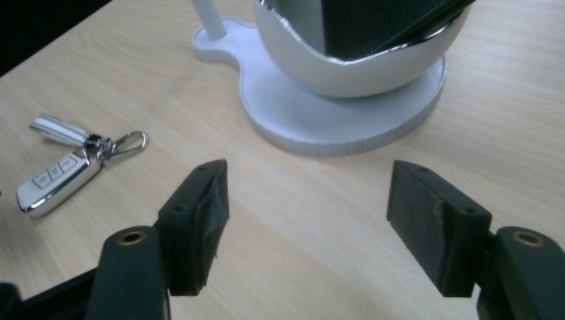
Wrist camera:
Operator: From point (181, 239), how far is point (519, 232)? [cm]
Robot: 7.8 cm
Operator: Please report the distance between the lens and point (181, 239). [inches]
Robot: 2.6 in
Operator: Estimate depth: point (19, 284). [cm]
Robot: 21.2 cm
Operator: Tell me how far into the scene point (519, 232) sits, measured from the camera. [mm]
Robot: 66 mm
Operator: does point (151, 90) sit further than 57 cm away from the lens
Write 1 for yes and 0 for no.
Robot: 0
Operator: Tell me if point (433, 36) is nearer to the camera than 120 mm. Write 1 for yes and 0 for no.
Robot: 0
